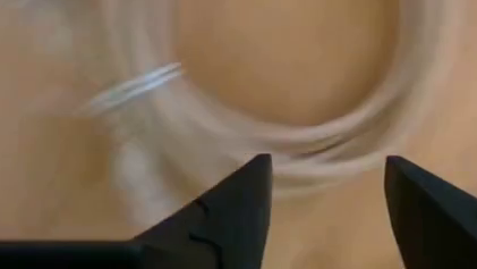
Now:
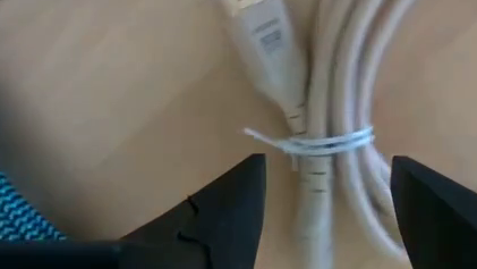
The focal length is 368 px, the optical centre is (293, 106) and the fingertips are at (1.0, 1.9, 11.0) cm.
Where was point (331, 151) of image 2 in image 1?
[140, 93]
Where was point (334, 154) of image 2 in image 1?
[146, 94]
